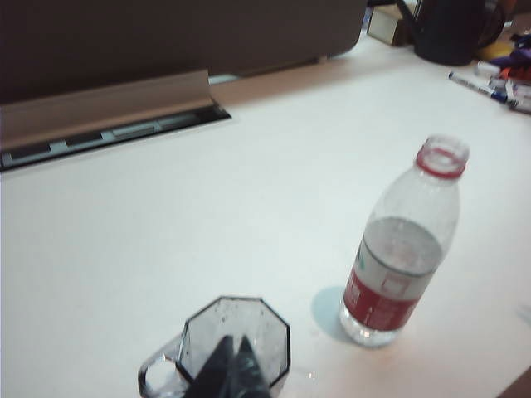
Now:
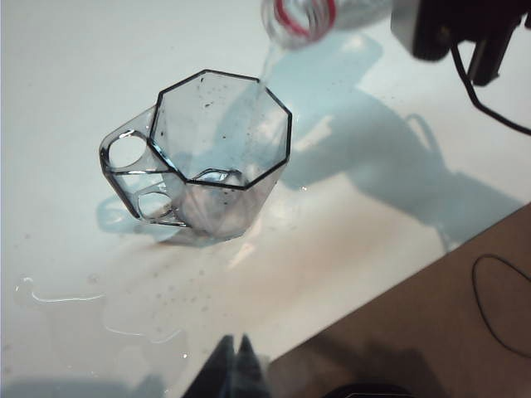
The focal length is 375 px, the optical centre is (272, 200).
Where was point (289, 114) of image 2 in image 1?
[288, 326]
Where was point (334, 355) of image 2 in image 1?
out of view
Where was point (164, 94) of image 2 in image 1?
[189, 323]
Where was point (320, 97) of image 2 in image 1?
[318, 287]
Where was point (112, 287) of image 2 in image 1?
out of view
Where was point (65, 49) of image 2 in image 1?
[109, 271]
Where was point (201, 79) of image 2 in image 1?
[218, 304]
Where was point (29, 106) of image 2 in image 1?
[77, 324]
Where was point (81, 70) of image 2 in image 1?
[121, 288]
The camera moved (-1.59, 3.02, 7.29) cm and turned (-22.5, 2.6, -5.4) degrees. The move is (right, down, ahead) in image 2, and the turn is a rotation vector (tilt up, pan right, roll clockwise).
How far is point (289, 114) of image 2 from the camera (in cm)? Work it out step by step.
Match in image 1: (288, 326)
Lens distortion: small
Without the rotation = (288, 326) rotated by (22.5, -2.6, 5.4) degrees = (266, 175)
Shift in y = 175 - 114 = 61 px
Pixels from centre = 175 - 200 = -25 px
Depth = (focal length * move down - pixels from centre * move ahead) / shift = (375 * 3.02 - (-25) * 7.29) / 61 = (1132.5 - (-182.25)) / 61 = 1314.75 / 61 = 21.6 cm
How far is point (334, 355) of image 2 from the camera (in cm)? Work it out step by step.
Match in image 1: out of view, so can't triangulate
Depth: about 26.4 cm
